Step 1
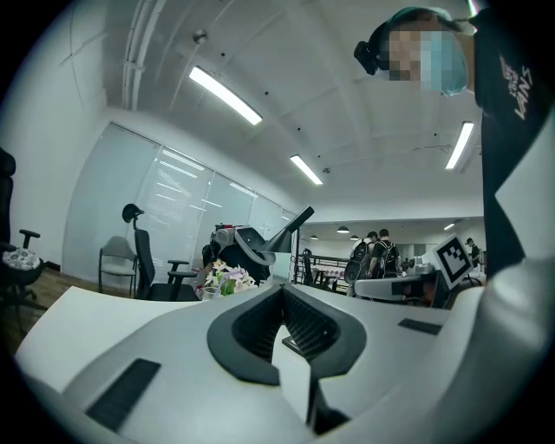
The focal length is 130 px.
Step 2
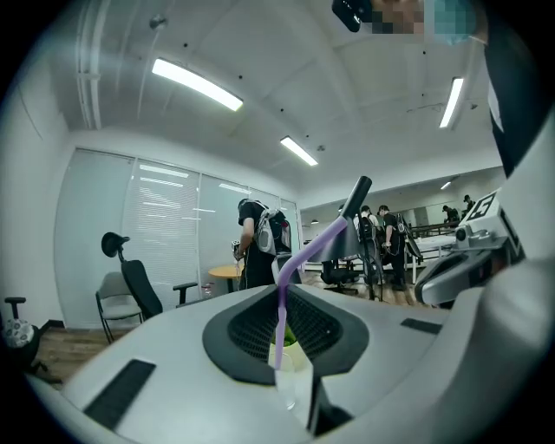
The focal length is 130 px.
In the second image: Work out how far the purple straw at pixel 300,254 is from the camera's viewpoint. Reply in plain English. 0.10 m or so.
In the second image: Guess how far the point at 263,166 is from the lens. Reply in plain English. Depth: 3.40 m.
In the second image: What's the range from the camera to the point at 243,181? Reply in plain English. Looks like 2.81 m.
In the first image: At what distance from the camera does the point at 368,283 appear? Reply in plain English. The depth is 0.17 m.
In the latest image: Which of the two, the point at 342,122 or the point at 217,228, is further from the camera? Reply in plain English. It would be the point at 342,122.
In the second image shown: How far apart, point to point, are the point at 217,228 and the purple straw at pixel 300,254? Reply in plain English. My estimate is 2.33 m.
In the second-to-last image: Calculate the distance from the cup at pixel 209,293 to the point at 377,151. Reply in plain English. approx 4.13 m
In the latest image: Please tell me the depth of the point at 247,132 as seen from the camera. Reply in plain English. It's roughly 2.61 m from the lens.
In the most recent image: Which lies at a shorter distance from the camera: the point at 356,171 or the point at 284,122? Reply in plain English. The point at 284,122, I think.
